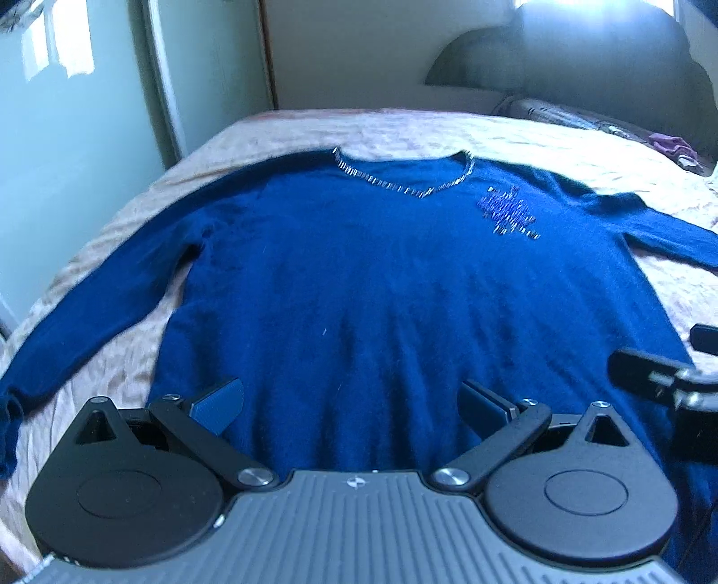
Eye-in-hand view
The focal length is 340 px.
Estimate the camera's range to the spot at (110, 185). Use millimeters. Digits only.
640
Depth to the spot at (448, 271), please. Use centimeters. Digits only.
24.6
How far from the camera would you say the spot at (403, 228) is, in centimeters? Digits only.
29.5
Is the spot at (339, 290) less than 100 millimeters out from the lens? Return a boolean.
False
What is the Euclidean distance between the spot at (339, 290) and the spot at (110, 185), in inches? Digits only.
30.8
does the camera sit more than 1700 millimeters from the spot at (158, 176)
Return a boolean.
False
